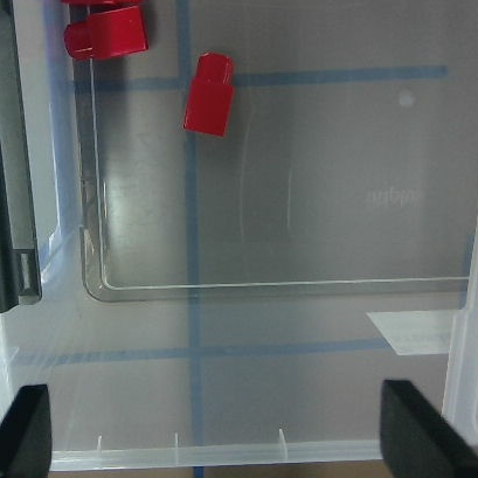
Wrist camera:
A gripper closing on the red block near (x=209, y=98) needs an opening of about 3.0 centimetres.
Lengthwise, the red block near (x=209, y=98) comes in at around 5.8 centimetres.
